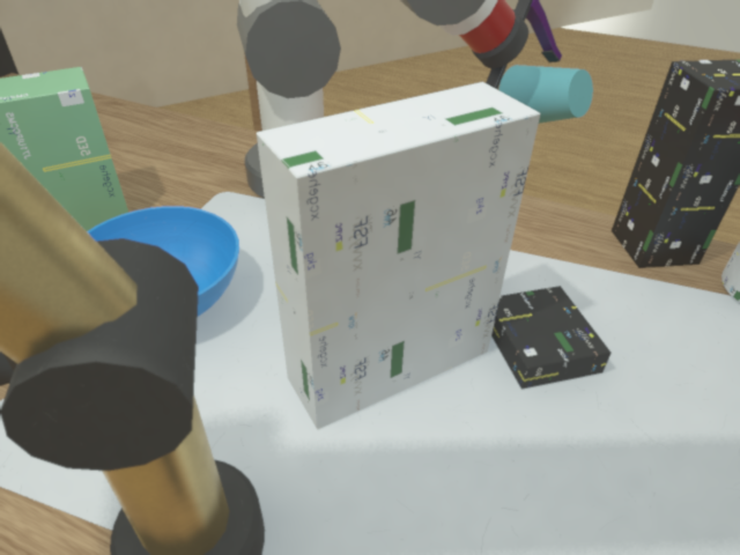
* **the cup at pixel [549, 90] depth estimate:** 27.5 in.
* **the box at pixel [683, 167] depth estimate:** 20.1 in.
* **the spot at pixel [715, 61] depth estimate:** 20.3 in.
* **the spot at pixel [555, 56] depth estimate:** 28.3 in.
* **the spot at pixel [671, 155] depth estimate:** 20.7 in.
